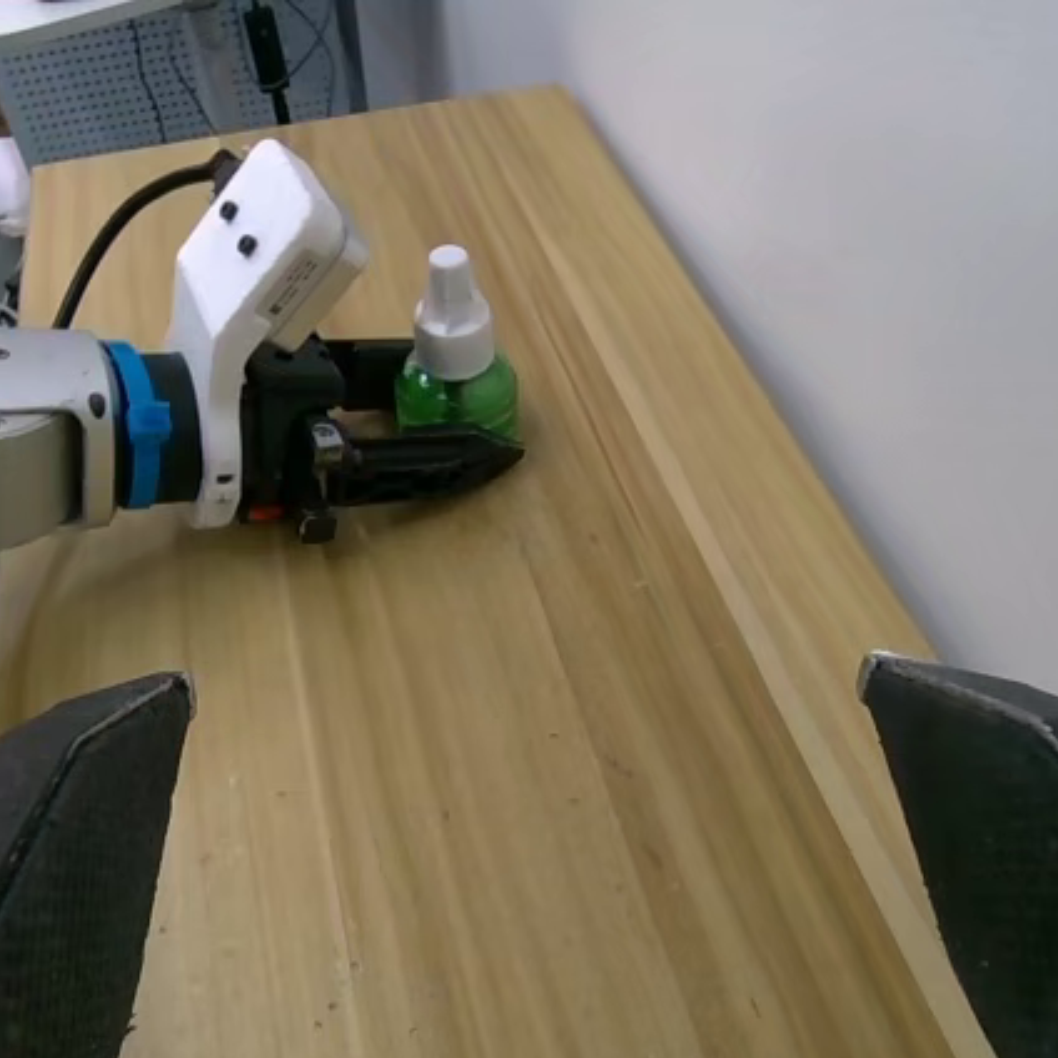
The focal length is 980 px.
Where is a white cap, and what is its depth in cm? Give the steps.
Location: (457, 348)
Endpoints: (455, 245), (455, 380)
Size in the image = 380 - 245 = 135 px
Physical size: about 4.5 cm
Distance from the camera = focal length * physical size / size in the image = 980 * 4.5 / 135 = 32.7 cm
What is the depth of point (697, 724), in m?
0.298
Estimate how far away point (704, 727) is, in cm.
29.8
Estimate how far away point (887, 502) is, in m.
0.344
